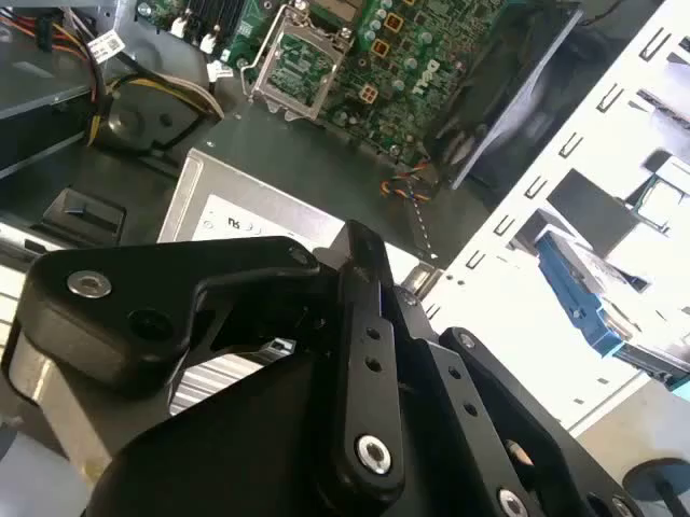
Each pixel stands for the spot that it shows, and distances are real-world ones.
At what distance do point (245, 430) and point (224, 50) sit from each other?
0.30 meters

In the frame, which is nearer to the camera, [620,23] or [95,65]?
[620,23]

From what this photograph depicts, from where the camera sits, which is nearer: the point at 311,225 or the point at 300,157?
the point at 311,225

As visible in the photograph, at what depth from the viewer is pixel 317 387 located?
0.265 feet

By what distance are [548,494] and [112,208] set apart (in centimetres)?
22.3

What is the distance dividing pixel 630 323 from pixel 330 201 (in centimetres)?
22.2

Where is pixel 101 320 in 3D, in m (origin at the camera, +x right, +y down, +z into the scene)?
(-0.037, 0.010, 0.065)

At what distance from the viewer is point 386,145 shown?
13.52 inches

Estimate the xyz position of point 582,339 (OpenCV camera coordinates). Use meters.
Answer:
(0.263, 0.091, 0.468)

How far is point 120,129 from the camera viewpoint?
346mm

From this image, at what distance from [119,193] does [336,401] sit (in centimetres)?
30.1

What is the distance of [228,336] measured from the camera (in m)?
0.10

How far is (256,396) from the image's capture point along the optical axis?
7.2 centimetres

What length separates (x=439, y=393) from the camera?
8.4cm

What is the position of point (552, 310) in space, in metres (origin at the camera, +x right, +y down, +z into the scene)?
(0.219, 0.056, 0.445)

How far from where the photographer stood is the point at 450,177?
21.5 centimetres

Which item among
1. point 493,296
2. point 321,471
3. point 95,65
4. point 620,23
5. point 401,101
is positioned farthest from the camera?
point 493,296

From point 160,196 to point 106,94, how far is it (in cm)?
8.0

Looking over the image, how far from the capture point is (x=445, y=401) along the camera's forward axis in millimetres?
81

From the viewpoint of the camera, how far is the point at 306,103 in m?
0.32

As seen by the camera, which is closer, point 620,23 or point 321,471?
point 321,471

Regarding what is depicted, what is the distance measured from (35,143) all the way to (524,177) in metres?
0.27

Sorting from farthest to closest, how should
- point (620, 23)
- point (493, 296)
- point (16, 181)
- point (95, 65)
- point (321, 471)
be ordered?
point (493, 296), point (95, 65), point (16, 181), point (620, 23), point (321, 471)
